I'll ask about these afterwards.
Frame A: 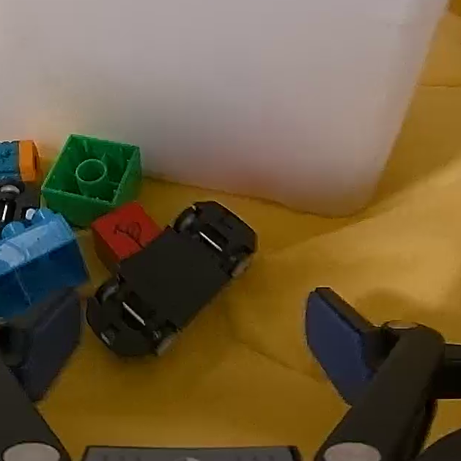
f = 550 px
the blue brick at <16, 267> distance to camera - 176 mm
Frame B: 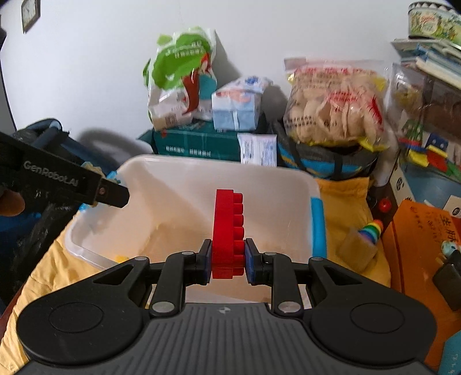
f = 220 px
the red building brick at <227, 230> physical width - 20 mm
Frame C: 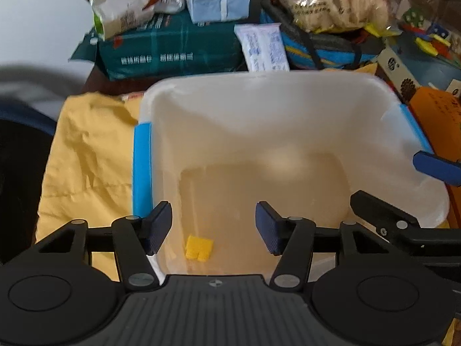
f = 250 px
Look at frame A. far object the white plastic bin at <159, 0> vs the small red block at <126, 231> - The small red block
